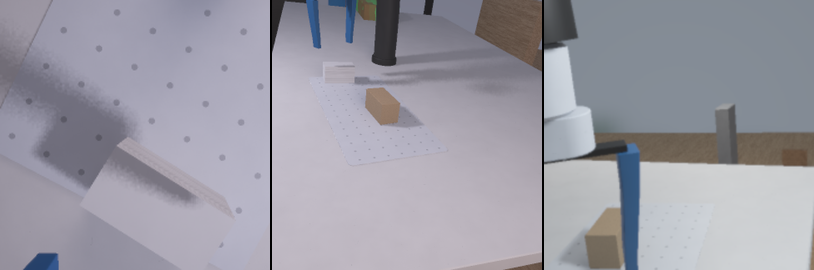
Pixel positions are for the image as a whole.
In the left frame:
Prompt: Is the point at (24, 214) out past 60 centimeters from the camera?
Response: No

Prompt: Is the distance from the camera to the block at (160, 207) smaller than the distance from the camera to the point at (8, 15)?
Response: Yes

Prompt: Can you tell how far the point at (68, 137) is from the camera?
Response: 26.0 centimeters from the camera.

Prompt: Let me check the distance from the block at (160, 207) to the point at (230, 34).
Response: approx 13.1 centimeters

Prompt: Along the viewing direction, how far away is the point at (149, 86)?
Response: Estimated at 24.8 centimeters.

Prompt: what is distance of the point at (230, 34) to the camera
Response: 23.7 centimeters or so.

